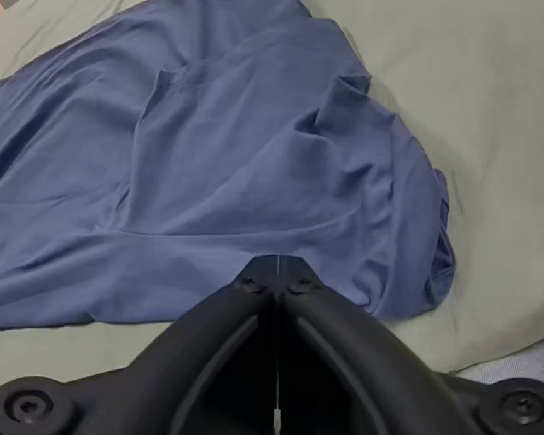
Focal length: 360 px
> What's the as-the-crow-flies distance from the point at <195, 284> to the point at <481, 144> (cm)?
19.0 cm.
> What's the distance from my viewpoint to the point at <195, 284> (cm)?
20.8 cm.
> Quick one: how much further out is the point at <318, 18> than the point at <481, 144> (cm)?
7.6 cm.
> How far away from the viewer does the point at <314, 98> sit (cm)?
23.1 cm.
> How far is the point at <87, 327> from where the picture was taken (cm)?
22.9 cm.
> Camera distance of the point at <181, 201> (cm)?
23.7 cm.
